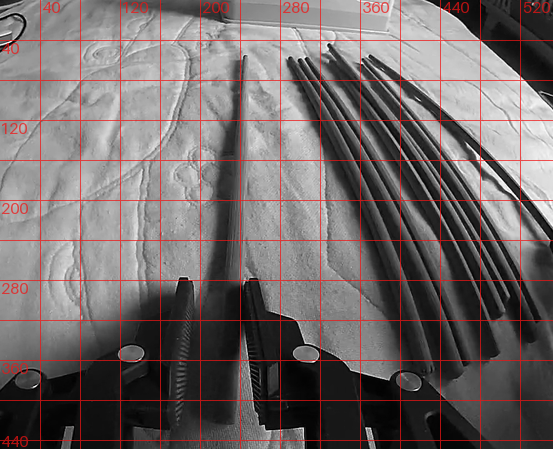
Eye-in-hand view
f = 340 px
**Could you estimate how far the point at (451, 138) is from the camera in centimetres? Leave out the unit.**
22.1

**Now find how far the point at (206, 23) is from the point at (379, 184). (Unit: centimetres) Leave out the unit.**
24.5

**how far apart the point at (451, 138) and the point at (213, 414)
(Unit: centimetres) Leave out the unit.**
22.8

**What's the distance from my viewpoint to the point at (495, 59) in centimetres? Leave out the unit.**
38.3

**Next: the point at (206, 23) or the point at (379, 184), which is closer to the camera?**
point at (379, 184)

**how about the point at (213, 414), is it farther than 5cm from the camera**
Yes

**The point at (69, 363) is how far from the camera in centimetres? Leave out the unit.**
10.1

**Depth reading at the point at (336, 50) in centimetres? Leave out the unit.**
26.5

